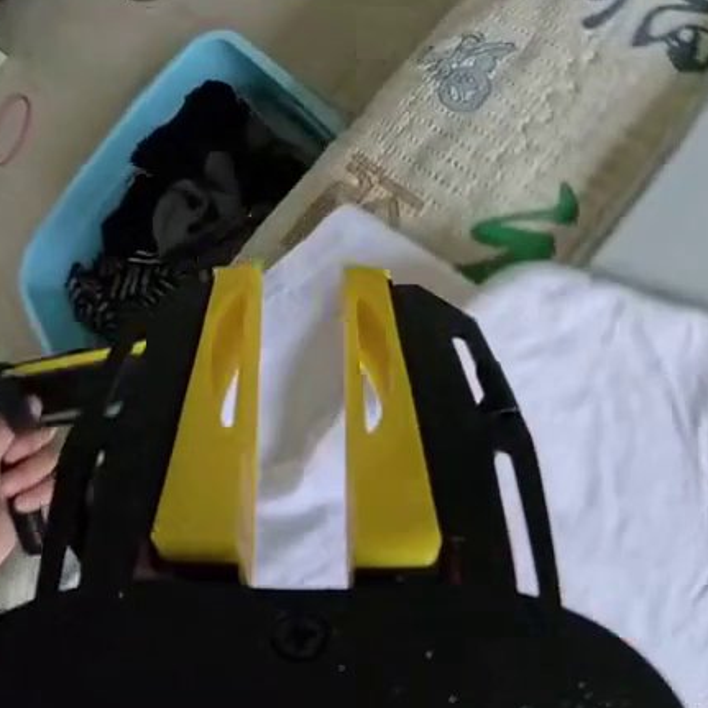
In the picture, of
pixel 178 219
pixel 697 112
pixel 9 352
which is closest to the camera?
pixel 697 112

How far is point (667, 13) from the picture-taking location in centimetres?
26.0

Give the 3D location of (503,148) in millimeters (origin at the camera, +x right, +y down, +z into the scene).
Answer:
(112, -146, 308)

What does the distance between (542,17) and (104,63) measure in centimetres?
146.3

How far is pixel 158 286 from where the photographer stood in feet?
2.33

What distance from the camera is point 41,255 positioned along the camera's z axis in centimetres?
79.2

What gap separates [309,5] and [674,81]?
3.316 feet

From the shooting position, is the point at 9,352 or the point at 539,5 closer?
the point at 539,5

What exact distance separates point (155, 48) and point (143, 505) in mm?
1492

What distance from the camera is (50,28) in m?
1.27

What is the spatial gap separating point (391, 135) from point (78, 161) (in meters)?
1.29

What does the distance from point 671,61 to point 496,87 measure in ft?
0.47

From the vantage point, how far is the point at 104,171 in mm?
762

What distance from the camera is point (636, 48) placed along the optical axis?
0.895 feet

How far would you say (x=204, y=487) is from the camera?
0.07 m

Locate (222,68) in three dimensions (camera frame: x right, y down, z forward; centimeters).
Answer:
(-23.2, -51.0, 70.7)

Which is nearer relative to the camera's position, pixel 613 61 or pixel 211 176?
pixel 613 61

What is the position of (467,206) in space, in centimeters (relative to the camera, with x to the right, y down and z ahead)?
(8.2, -10.2, 31.2)

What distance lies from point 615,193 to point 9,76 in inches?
85.46

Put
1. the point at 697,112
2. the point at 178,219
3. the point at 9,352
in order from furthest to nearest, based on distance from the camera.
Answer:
the point at 9,352
the point at 178,219
the point at 697,112

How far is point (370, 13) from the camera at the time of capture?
2.908 feet

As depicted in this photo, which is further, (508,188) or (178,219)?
(178,219)

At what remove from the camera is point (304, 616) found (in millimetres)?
52
